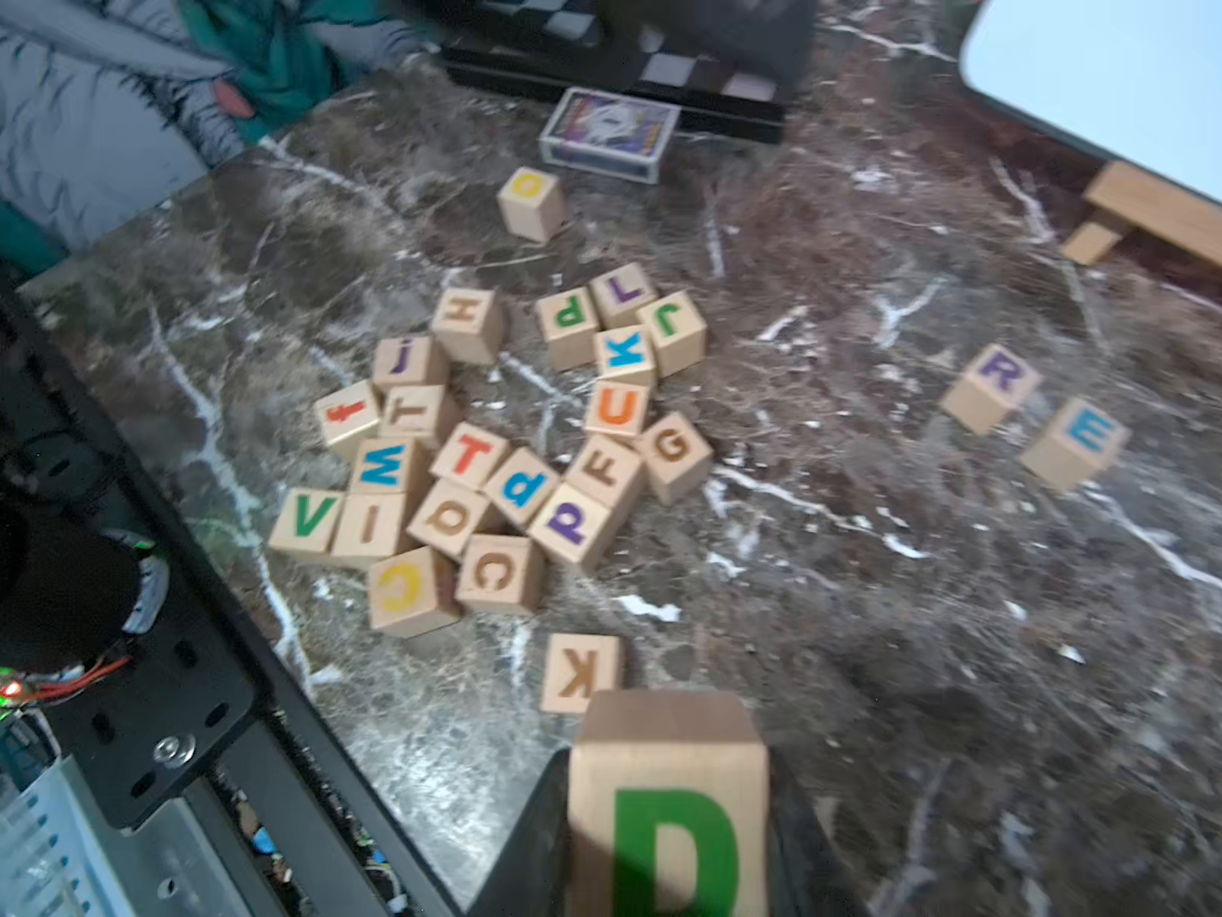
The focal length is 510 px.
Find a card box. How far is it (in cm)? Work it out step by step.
Location: (610, 134)
Opposite edges: (547, 122), (667, 146)
Apparent size = √((667 - 547)² + (146 - 122)²) = 122 px
Real size ≈ 9.5 cm
Distance = focal length · real size / apparent size = 510 · 9.5 / 122 = 39.7 cm
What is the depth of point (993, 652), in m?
0.249
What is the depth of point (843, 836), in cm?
22.1
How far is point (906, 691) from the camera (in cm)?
24.3
